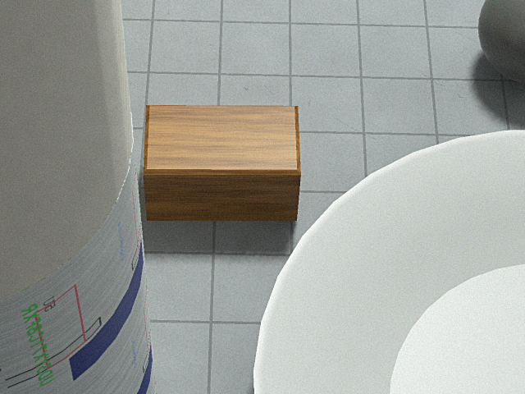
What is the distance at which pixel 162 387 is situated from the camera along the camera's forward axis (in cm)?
41.0

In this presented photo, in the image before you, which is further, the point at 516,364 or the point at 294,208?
the point at 294,208

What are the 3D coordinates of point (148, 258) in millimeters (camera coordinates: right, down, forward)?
(-39, 21, 439)

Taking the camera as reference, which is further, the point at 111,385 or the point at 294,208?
the point at 294,208

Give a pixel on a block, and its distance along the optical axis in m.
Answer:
(221,162), 0.426 m

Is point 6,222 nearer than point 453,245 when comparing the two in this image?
Yes

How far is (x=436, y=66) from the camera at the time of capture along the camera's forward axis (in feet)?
1.62

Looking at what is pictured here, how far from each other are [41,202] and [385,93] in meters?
0.27

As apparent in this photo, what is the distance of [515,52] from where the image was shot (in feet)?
1.51

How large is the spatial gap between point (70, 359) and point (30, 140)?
0.257 ft

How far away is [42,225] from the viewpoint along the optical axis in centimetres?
23.9

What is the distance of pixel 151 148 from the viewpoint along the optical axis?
42.8cm

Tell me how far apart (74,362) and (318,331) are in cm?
13.5

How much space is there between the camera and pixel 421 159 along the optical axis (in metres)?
0.44

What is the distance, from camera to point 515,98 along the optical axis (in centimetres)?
48.4

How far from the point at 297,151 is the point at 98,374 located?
151 millimetres

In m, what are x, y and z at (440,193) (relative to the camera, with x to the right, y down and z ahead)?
(0.061, -0.001, 0.437)

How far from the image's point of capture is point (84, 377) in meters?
0.29
